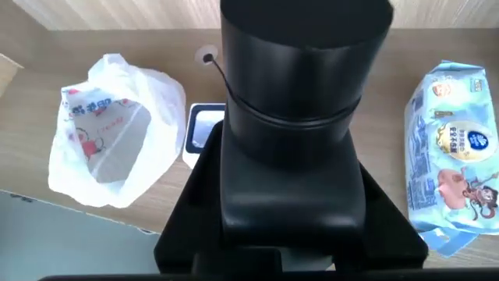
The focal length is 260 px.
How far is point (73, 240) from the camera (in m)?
1.26
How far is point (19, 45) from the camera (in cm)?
69.3
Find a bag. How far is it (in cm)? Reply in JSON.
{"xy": [118, 139], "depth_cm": 53.8}
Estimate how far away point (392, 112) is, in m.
0.45
